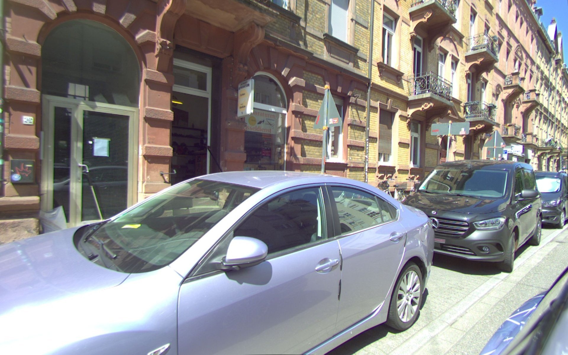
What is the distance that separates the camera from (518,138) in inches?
856

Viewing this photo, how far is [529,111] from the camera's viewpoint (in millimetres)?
26082

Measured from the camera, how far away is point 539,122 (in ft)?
97.2

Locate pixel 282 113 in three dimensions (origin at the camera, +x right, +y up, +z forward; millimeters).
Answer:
(58, 1562, 7838)

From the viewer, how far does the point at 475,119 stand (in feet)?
51.8

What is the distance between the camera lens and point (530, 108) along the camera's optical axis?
26.0 metres

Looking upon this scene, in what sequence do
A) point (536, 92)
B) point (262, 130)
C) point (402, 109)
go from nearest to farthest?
point (262, 130), point (402, 109), point (536, 92)

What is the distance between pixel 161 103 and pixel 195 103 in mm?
4987

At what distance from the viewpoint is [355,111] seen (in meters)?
10.0

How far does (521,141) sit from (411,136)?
17967 mm

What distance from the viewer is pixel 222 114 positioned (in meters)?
6.61

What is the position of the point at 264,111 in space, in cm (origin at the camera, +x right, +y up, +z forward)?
(-44, 170, 837)

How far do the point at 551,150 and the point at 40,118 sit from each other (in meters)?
42.3

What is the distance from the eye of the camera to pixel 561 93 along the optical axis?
3865 cm

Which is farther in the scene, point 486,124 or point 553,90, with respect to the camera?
point 553,90

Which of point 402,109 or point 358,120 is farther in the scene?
point 402,109

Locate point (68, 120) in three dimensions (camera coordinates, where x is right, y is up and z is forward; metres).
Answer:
(-10.07, 2.48, 14.00)

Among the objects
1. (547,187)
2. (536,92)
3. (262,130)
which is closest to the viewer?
(262,130)

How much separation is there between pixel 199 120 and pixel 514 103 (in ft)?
86.6

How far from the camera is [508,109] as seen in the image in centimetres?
2224

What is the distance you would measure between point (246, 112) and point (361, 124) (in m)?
4.26

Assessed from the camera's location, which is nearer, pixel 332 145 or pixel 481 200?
pixel 481 200

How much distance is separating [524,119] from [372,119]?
2416 cm
